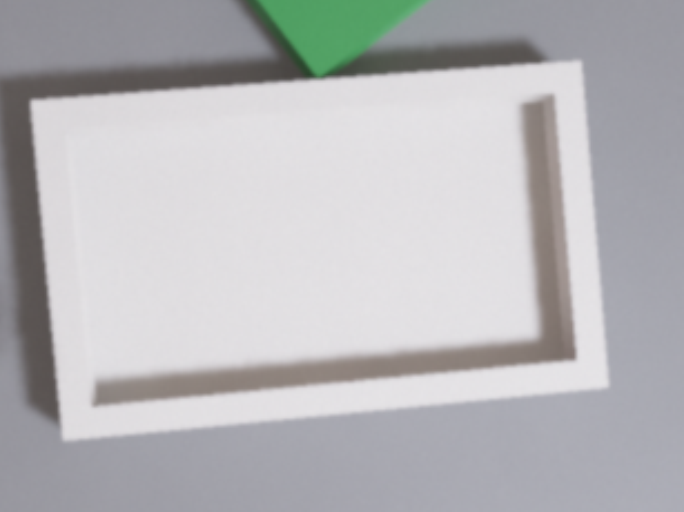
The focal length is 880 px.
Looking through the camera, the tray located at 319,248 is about 21.0 cm away.
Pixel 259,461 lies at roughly 20.7 cm from the camera.
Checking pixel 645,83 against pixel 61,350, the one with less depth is pixel 61,350.
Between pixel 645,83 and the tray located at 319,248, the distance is 9.1 cm.
